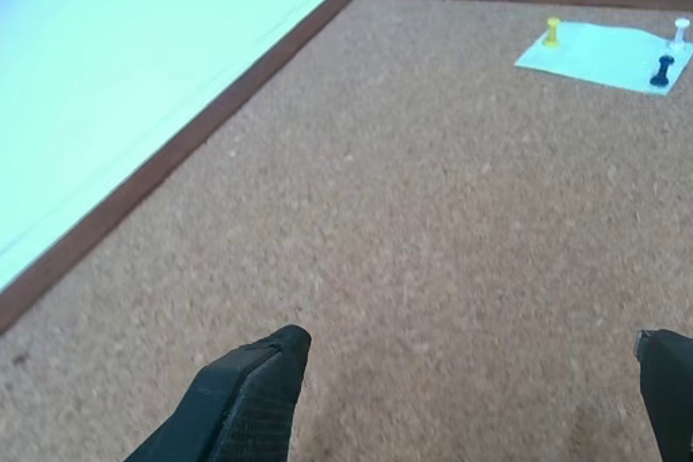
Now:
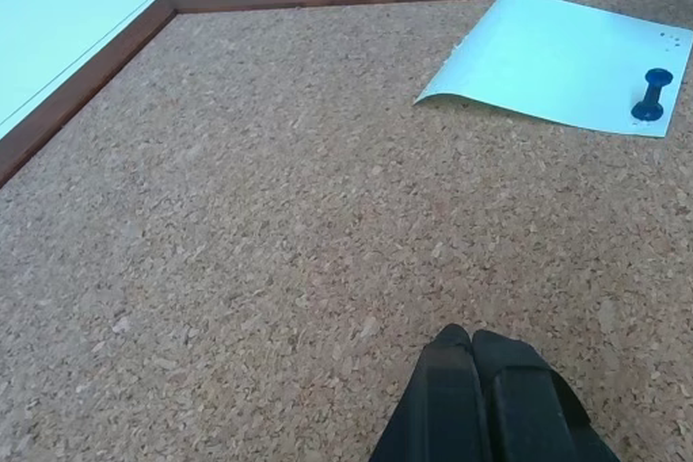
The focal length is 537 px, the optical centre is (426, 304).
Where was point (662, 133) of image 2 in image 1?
[665, 93]
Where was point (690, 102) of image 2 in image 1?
[686, 79]
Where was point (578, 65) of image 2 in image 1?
[623, 52]
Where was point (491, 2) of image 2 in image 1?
[574, 9]
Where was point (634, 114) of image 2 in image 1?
[651, 82]
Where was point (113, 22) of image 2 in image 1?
out of view
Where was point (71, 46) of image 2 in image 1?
[274, 10]
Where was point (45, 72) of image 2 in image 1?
[259, 25]
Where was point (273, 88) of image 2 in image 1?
[428, 48]
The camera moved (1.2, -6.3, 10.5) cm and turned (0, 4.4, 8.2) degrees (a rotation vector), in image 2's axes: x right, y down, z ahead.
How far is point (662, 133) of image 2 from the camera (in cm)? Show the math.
Match in image 1: (665, 93)
Lens distortion: small
Without the rotation = (665, 93) rotated by (0, -4.4, -8.2) degrees = (586, 71)
Parallax in x = 586 - 662 = -76 px
Pixels from centre = 586 - 426 = 160 px
Depth = (focal length · move right - pixels from centre · move ahead) / parallax = (537 · 1.2 - 160 · 10.5) / (-76) = (644.4 - 1680) / (-76) = -1035.6 / (-76) = 13.6 cm
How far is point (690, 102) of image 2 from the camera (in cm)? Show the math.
Match in image 1: (686, 79)
Lens distortion: small
Without the rotation = (686, 79) rotated by (0, -4.4, -8.2) degrees = (604, 55)
Parallax in x = 604 - 690 = -86 px
Pixels from centre = 604 - 426 = 178 px
Depth = (focal length · move right - pixels from centre · move ahead) / parallax = (537 · 1.2 - 178 · 10.5) / (-86) = (644.4 - 1869) / (-86) = -1224.6 / (-86) = 14.2 cm
